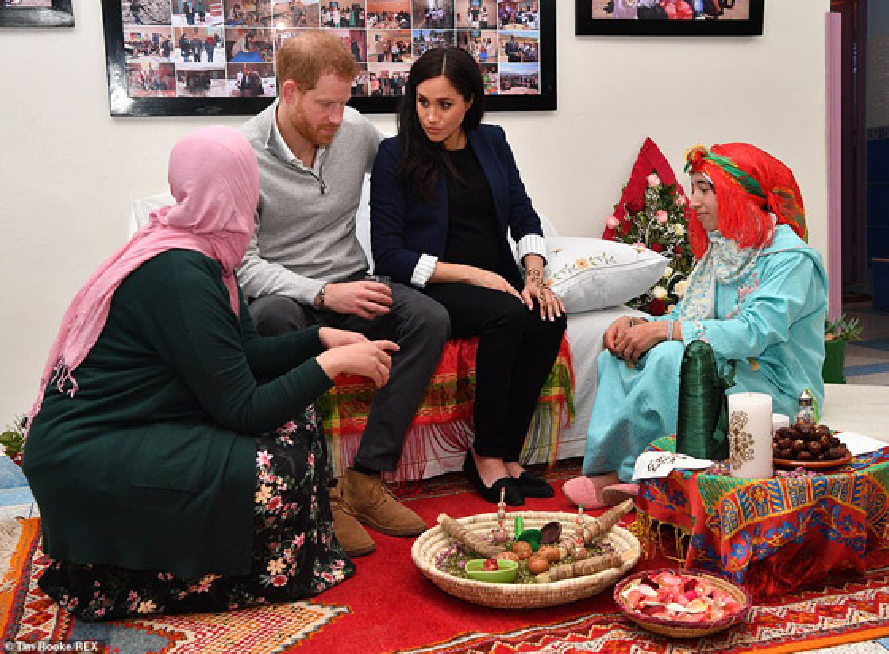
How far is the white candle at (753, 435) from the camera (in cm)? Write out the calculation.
Edges: (750, 391), (751, 479)
Real size ≈ 18.5 cm
Size in the image = sqrt((751 - 750)^2 + (479 - 391)^2) = 88 px
Focal length ≈ 950 px
Depth = focal length * real size / size in the image = 950 * 18.5 / 88 = 199.7 cm
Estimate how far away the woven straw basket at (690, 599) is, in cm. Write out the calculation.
Edges: (613, 597), (750, 604)
Real size ≈ 26.2 cm
Size in the image = sqrt((750 - 613)^2 + (604 - 597)^2) = 137 px
Depth = focal length * real size / size in the image = 950 * 26.2 / 137 = 181.7 cm
